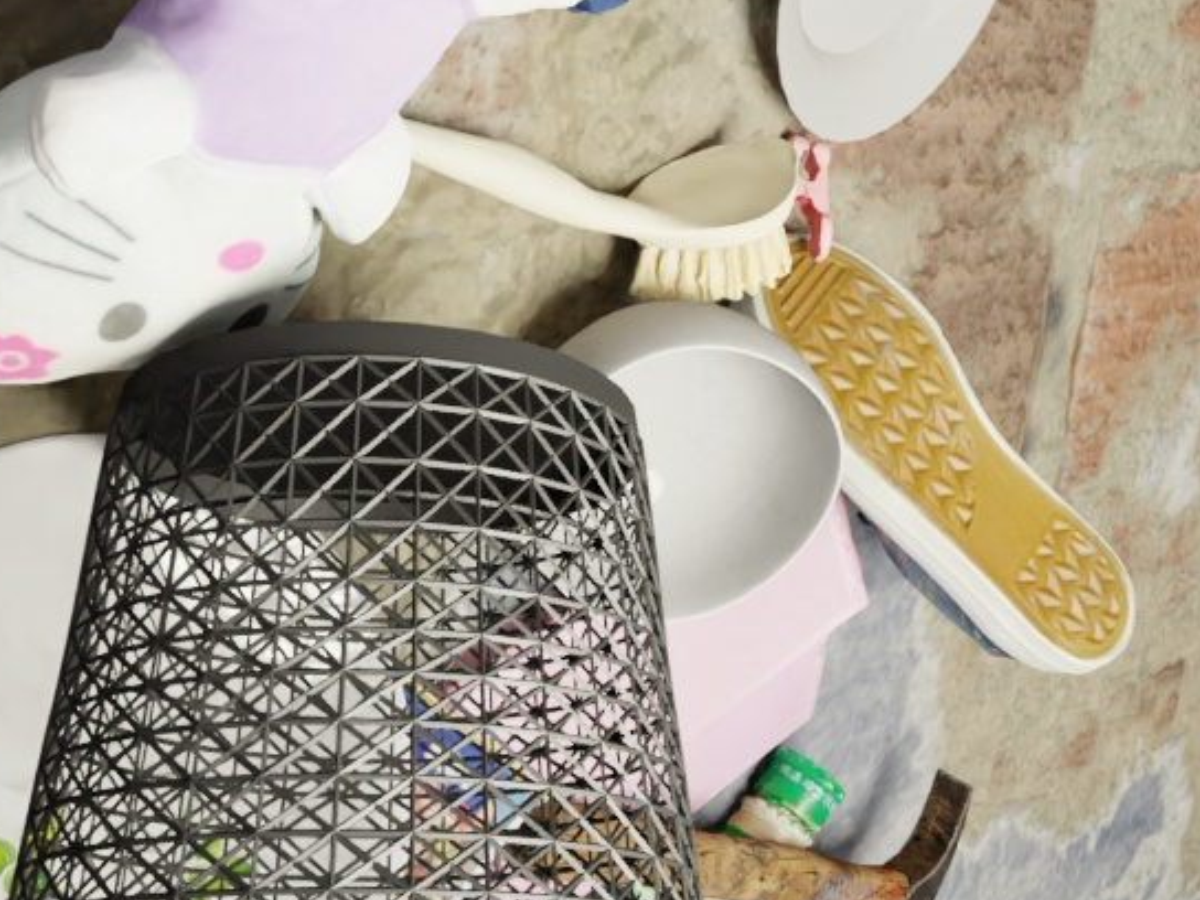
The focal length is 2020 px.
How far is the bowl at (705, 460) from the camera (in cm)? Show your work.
Edge pixels: (647, 301), (758, 588)
Real span parallel to the image plane ~ 12.3 cm
Apparent span = sqrt((758 - 647)**2 + (588 - 301)**2) = 308 px
Depth = focal length * real span / apparent span = 2020 * 12.3 / 308 = 80.7 cm
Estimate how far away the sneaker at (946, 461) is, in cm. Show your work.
Edge pixels: (794, 250), (1112, 660)
Real span parallel to the image plane ~ 22.9 cm
Apparent span = sqrt((1112 - 794)**2 + (660 - 250)**2) = 519 px
Depth = focal length * real span / apparent span = 2020 * 22.9 / 519 = 89.1 cm
